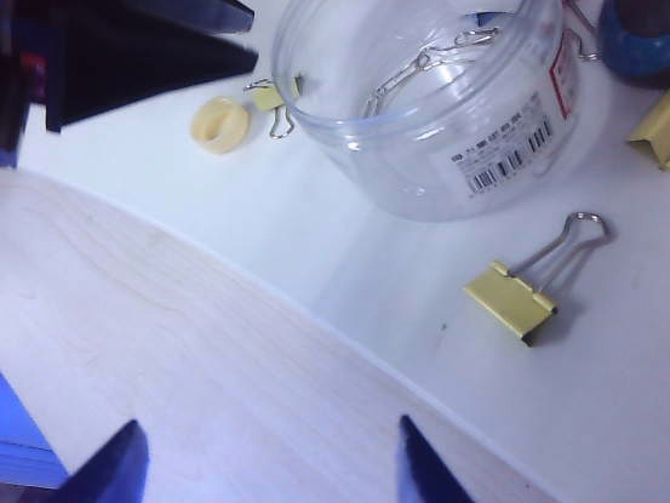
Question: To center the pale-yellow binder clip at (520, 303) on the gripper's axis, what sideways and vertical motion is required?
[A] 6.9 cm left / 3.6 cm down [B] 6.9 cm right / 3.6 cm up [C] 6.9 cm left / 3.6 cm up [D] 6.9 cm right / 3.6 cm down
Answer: D

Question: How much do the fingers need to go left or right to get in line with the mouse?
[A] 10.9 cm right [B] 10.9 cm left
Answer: A

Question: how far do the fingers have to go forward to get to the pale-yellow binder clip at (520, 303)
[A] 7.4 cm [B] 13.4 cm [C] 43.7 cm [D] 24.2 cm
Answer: A

